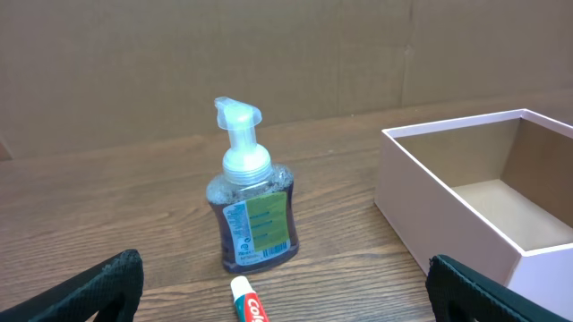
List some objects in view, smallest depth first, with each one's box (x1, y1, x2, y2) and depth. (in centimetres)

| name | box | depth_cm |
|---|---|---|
| red toothpaste tube | [230, 276, 269, 322] | 24.2 |
| soap dispenser bottle | [207, 97, 299, 274] | 25.2 |
| white open box | [375, 109, 573, 319] | 37.7 |

